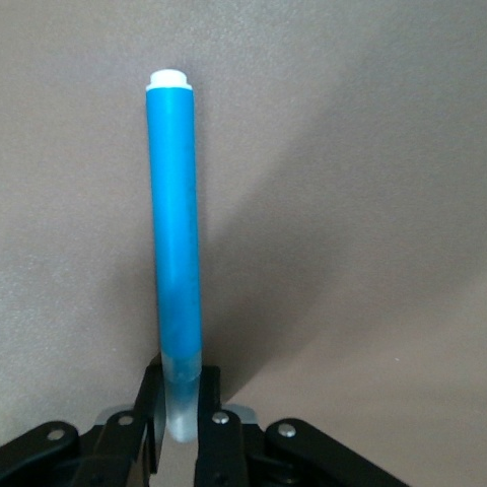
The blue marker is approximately 0.6 inches in width.
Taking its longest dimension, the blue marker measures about 5.4 inches.
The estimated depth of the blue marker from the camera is 5.2 inches.
